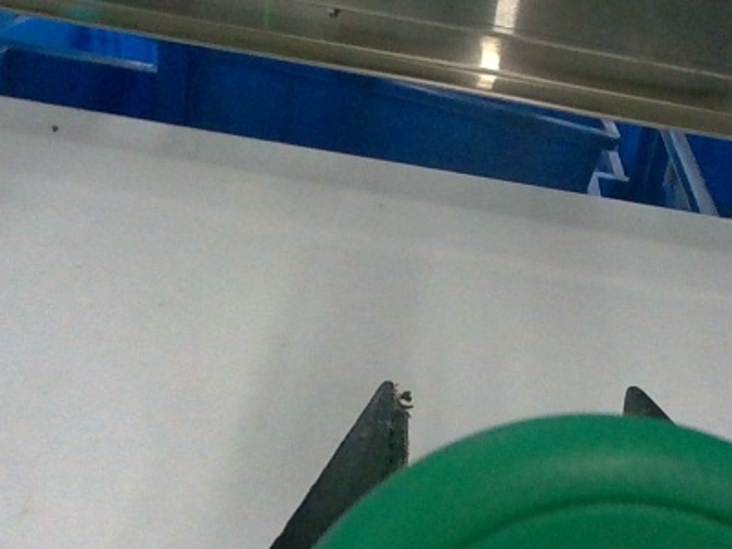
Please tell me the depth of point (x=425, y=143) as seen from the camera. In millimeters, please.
approximately 742 millimeters
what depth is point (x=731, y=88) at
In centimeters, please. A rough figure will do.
approximately 37 centimeters
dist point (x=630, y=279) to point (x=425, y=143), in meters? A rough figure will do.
approximately 0.38 meters
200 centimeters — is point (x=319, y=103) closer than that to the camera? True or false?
true
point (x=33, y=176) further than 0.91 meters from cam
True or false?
false
